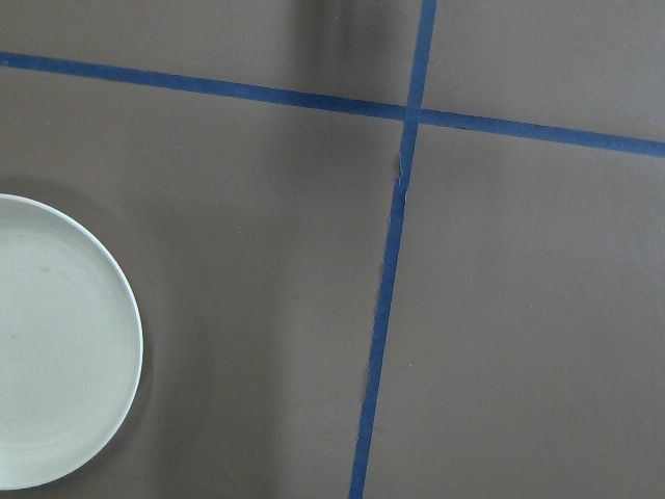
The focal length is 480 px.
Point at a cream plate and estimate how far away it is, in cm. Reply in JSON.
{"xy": [52, 344], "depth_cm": 34.7}
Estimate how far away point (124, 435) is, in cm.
35.6
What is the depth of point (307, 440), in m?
0.35
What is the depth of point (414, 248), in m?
0.34
